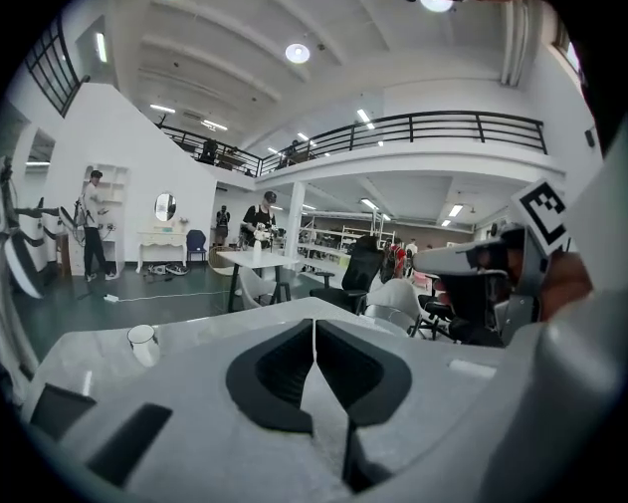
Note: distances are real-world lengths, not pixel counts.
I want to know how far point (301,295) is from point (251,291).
roughly 172 centimeters

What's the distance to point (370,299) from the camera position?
That's 127 centimeters.

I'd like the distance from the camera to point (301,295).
Around 268 centimeters.

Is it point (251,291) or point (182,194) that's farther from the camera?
Point (182,194), I'd say.

